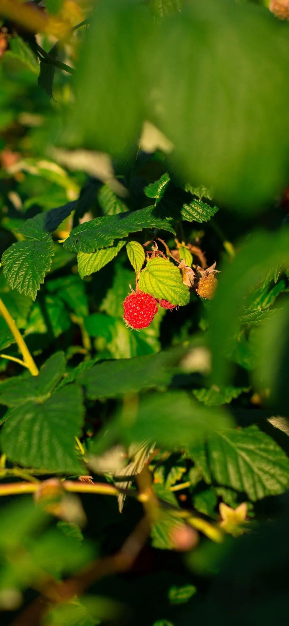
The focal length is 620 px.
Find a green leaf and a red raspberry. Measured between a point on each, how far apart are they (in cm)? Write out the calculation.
Green leaf: pixel (171, 420), depth ~ 24.5 cm
Red raspberry: pixel (139, 310), depth ~ 34.4 cm
Offset in the image plane ~ 4.6 cm
Depth offset = 34.4 - 24.5 = 9.9 cm
Distance = sqrt(offset in the image plane**2 + depth offset**2) = sqrt(4.6**2 + 9.9**2) = 10.9 cm
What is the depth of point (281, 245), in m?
0.179
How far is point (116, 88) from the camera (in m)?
0.176
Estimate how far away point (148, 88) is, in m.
0.176
